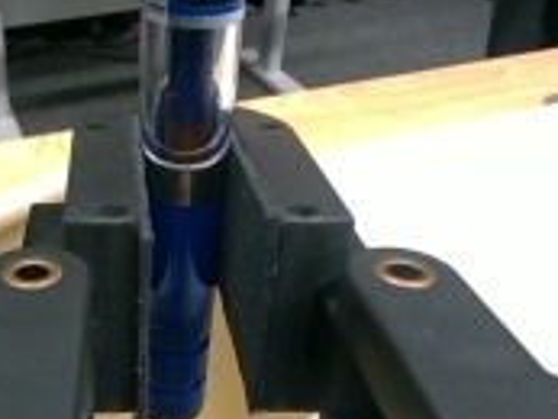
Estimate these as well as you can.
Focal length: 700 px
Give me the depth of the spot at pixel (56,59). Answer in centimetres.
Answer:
200.7 centimetres
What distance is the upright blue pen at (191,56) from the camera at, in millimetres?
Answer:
75 millimetres
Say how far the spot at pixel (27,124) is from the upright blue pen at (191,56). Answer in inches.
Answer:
68.1 inches
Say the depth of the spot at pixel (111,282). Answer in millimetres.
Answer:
77 millimetres
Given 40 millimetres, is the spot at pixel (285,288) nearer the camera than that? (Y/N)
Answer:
N
